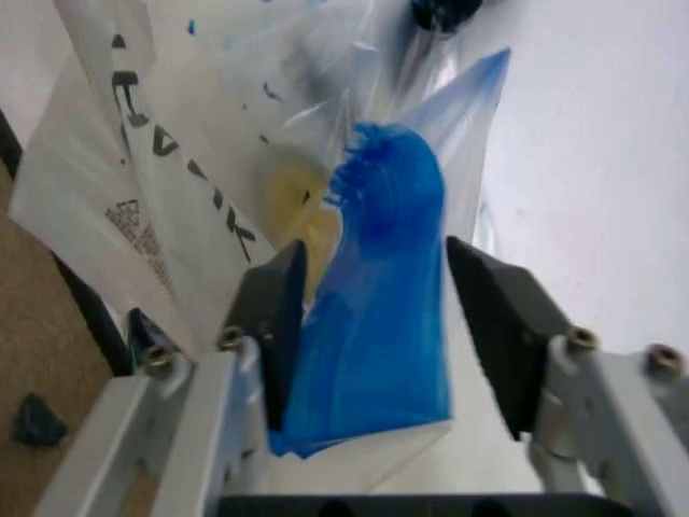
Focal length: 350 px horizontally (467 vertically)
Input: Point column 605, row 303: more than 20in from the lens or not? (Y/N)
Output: N
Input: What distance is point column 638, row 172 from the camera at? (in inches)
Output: 9in
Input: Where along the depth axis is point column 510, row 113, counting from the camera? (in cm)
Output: 26cm
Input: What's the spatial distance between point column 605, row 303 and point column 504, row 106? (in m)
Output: 0.13m
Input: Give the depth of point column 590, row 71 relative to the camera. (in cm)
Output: 24cm
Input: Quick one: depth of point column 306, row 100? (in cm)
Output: 31cm
